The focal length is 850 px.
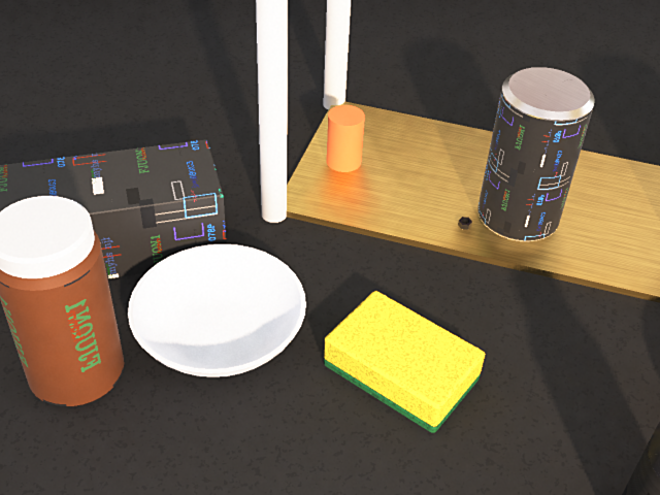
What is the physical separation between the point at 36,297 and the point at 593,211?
443 millimetres

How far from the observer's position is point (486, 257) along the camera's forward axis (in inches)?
25.56

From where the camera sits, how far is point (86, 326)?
0.50 m

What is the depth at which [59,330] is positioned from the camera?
0.49 metres

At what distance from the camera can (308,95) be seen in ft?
2.67

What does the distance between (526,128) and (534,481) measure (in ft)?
0.79

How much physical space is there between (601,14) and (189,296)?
61.9 centimetres

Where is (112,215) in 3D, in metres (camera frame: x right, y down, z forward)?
(-0.149, -0.022, 0.587)

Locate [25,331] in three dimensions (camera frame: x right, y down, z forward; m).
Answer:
(-0.174, 0.048, 0.491)

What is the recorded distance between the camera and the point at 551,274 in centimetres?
64.1

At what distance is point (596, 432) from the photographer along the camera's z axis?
1.775 ft

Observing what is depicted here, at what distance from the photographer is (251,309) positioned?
1.979 ft

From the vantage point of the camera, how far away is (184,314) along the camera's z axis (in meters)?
0.60

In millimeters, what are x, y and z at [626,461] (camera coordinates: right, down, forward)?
(186, 134, 526)

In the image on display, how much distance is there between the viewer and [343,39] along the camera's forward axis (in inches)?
29.45
